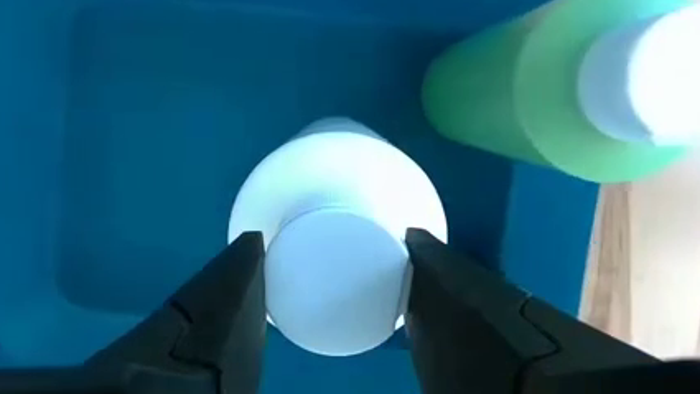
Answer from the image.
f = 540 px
### Depth of the spot at pixel (259, 256) from the viewer? Reply in plain English.
Somewhere near 9.3 centimeters.

### Does the gap between the lens and the spot at pixel (522, 228) exceed 36 centimeters? Write 1 for yes and 0 for no.
0

### Along the viewing direction, how far away is the spot at pixel (597, 152)? Reply in plain English.
About 13.4 centimeters.

